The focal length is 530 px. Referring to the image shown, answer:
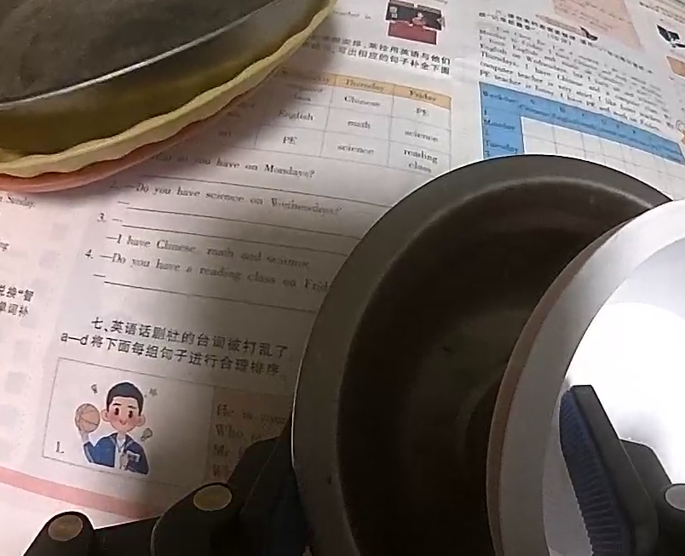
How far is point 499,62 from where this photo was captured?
8.13 inches

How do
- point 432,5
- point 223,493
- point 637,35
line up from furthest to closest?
point 637,35, point 432,5, point 223,493

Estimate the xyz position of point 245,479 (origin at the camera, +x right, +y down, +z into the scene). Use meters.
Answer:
(-0.018, 0.036, 0.089)

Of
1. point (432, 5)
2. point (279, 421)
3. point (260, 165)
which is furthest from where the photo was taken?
point (432, 5)

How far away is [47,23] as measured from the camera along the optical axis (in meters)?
0.158

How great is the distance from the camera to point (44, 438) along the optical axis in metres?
0.123

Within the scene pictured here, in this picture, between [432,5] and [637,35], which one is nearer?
[432,5]

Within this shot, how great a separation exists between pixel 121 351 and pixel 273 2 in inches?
3.87

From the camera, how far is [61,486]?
119 millimetres

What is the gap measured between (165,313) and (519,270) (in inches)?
3.81

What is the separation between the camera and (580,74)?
214 mm

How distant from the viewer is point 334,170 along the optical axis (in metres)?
0.169

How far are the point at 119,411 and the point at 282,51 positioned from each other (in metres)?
0.102

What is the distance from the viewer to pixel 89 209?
0.152 m

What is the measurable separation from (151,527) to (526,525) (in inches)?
2.51

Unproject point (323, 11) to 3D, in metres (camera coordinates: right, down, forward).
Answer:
(-0.008, -0.076, 0.138)

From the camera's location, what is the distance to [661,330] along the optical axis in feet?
0.402

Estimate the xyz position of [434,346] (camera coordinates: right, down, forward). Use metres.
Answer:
(0.022, 0.017, 0.123)

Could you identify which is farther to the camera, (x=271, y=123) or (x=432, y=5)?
(x=432, y=5)

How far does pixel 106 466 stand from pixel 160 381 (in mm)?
28

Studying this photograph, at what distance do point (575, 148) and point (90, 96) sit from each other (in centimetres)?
17.6

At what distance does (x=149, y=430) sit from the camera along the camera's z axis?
0.129m

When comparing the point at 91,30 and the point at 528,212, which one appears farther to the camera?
the point at 91,30
